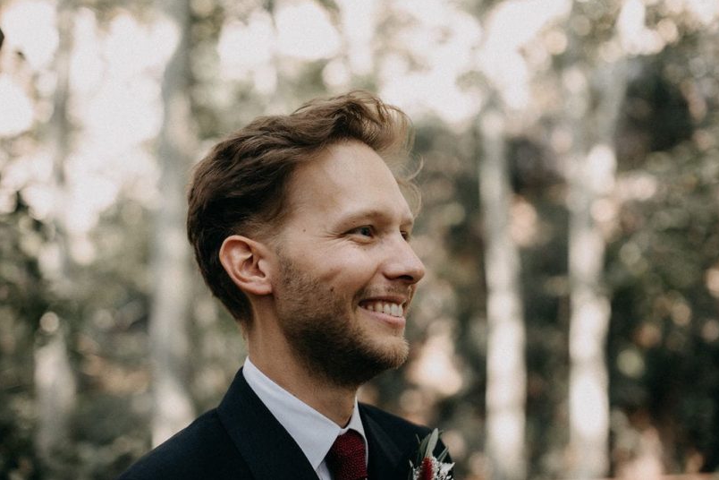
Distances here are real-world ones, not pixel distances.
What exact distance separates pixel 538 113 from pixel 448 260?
15.0 ft

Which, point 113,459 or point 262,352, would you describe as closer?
point 262,352

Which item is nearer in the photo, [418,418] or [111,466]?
[111,466]

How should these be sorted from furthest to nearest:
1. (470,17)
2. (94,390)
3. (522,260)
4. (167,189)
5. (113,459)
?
(94,390) → (522,260) → (470,17) → (167,189) → (113,459)

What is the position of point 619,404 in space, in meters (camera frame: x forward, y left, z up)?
(17.66, -6.00, -3.79)

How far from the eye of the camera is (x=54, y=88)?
17133 millimetres

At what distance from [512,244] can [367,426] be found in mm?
14803

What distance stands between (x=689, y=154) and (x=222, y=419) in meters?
10.6

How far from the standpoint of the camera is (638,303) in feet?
53.6

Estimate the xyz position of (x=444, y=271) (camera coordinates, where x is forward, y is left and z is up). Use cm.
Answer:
(1945, -217, -81)

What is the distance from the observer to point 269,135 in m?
2.18

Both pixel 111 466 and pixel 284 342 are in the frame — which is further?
pixel 111 466

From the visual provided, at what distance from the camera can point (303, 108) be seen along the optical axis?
232 cm

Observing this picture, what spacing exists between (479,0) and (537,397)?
9612 millimetres

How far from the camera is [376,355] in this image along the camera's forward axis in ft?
6.54

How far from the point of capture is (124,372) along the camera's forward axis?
80.3 ft

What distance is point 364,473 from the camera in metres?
2.04

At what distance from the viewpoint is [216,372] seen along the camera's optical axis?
19.8m

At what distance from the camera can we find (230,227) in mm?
2172

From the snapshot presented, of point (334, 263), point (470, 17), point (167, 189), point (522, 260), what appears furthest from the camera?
point (522, 260)

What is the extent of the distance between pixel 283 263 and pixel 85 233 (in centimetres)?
2369

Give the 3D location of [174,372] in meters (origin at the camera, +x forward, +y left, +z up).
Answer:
(8.29, 2.00, -1.44)

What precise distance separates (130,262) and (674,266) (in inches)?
646
